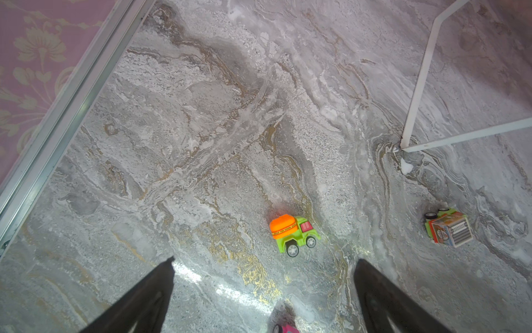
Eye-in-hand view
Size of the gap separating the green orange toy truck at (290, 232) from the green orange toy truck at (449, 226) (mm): 151 mm
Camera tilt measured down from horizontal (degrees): 80 degrees
